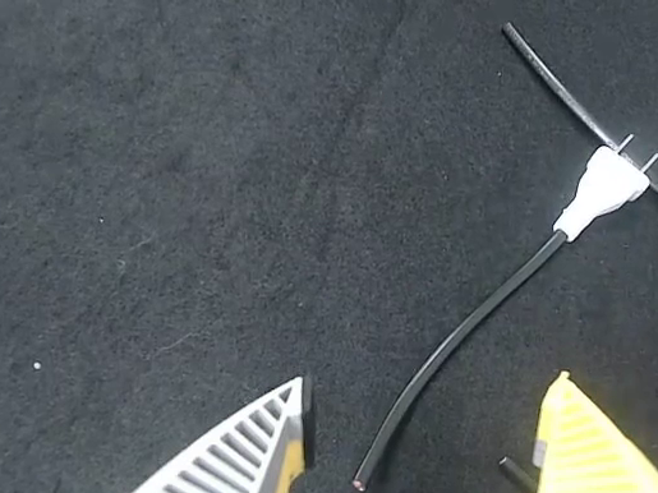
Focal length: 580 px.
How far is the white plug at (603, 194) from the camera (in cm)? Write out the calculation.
Actual size ≈ 4.0 cm
Endpoints: (571, 240), (627, 161)
Apparent size = √((627 − 571)² + (240 − 161)²) = 97 px
Depth = focal length × actual size / apparent size = 580 × 4.0 / 97 = 23.9 cm
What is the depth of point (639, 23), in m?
0.277
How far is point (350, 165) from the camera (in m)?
0.229
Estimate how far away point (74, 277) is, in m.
0.200
